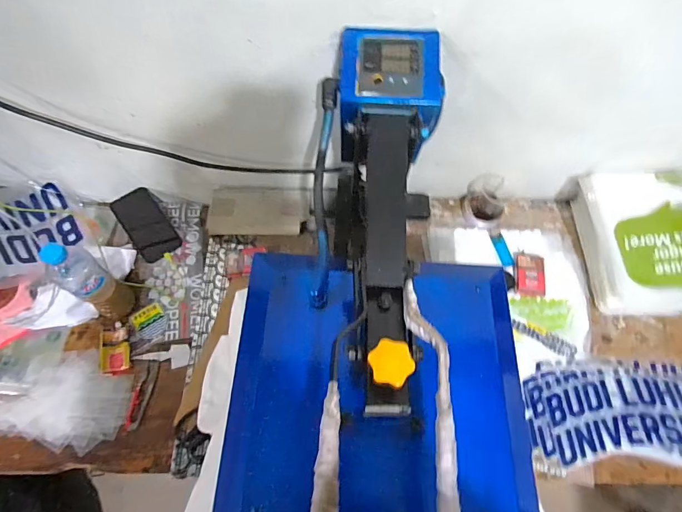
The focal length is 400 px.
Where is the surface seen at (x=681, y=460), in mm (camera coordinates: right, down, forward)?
(552, 332, 653)

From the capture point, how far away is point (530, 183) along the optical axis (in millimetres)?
814

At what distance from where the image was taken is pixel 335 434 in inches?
15.21

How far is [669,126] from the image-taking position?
2.293 feet

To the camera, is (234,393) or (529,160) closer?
(234,393)

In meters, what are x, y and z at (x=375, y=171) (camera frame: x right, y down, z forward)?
(0.043, -0.105, 0.497)

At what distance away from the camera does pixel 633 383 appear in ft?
2.319

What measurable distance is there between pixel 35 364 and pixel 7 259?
7.99 inches

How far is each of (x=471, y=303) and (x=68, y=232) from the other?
830 mm

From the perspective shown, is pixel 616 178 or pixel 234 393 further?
pixel 616 178

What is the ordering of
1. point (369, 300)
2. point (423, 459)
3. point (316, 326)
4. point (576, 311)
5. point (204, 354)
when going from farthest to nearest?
point (576, 311)
point (204, 354)
point (316, 326)
point (369, 300)
point (423, 459)

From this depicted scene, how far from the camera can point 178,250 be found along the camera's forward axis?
0.845 meters

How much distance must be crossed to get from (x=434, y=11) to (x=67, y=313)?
32.73 inches

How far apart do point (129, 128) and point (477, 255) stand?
692mm

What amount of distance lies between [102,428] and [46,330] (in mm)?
225

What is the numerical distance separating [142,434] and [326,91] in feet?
2.014

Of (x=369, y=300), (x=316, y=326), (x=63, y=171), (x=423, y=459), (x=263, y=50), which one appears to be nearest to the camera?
(x=423, y=459)

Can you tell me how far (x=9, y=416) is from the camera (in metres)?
0.700

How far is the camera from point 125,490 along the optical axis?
1.346 metres

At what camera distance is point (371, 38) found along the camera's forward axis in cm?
53.0

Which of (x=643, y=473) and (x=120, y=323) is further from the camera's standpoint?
(x=120, y=323)

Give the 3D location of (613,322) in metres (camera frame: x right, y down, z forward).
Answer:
(0.515, 0.126, 0.761)

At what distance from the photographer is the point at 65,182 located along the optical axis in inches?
33.89
